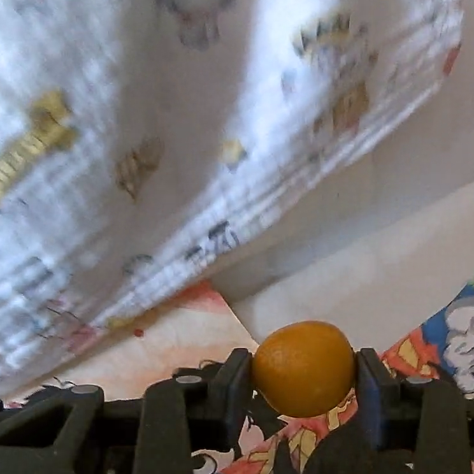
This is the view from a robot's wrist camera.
With the printed cloth near (80, 44) as the reference, is the orange near (303, 366) to its left or right in the image?
right

In the image, is the orange near (303, 366) down or up with respect to the printed cloth near (80, 44)?
down

Is the orange near (303, 366) too wide for a 0.7in grip?
yes

